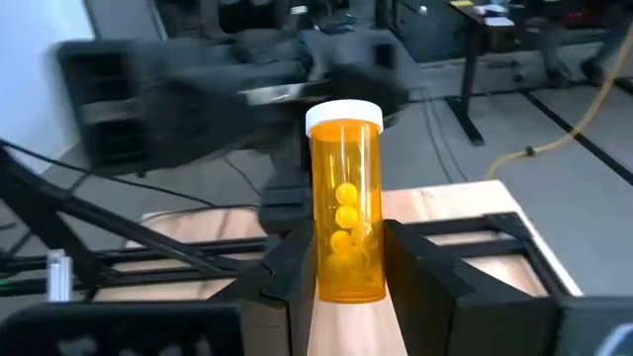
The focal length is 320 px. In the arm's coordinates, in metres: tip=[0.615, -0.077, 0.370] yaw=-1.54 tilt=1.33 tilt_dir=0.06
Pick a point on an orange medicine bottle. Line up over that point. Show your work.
Orange medicine bottle: pixel (345, 212)
Going straight down, the gripper lands at: (354, 232)
Error right in the image ≈ -0.003 m
Error up in the image ≈ -0.004 m
Image right, in the arm's axes = (cos(yaw), sin(yaw)) = (cos(-1.54), sin(-1.54)) = (0.031, -1.000)
Image up, in the arm's axes = (-sin(yaw), cos(yaw)) = (1.000, 0.031)
Move = error right · image right + error up · image up = -0.003 · (0.031, -1.000) + (-0.004) · (1.000, 0.031) = (-0.004, 0.003) m
Target = tip + move = (0.615, -0.077) + (-0.004, 0.003) = (0.611, -0.074) m
Length of the move = √((-0.004)² + 0.003²) = 0.005 m
Lined up already (within 0.02 m)? 0.005 < 0.02, so yes
